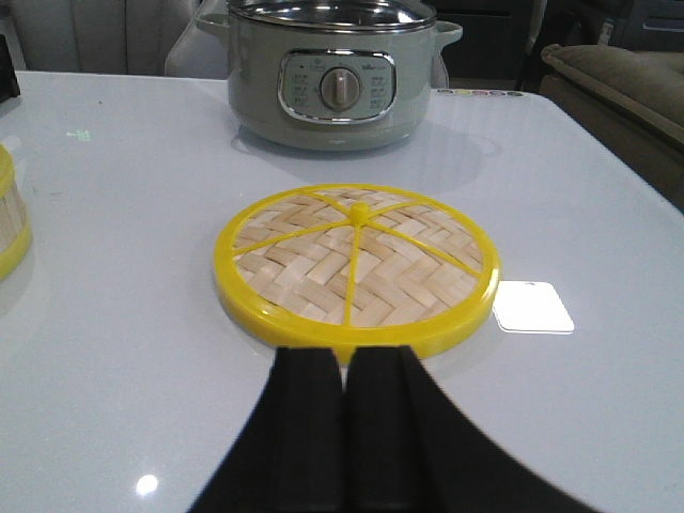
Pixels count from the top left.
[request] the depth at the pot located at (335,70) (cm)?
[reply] About 51.9 cm from the camera.
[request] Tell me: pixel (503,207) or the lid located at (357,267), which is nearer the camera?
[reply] The lid located at (357,267), by the look of it.
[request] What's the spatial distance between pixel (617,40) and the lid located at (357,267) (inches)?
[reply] 64.1 in
